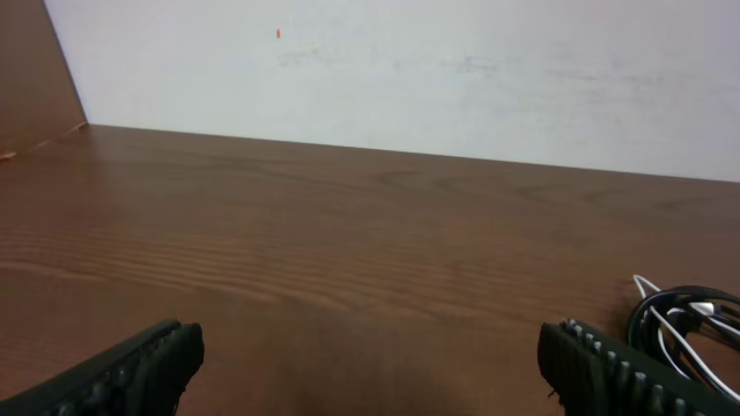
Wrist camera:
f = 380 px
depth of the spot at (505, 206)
about 19.3 inches
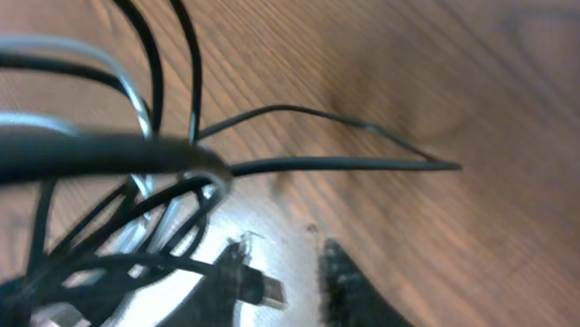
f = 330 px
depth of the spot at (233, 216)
about 11.4 inches
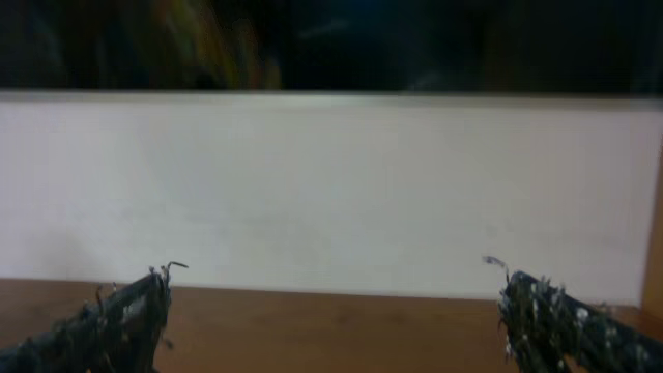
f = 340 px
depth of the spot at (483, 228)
about 24.7 inches
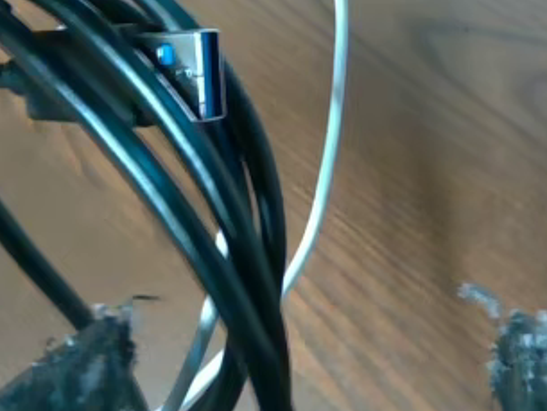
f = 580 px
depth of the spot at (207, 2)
about 19.8 inches
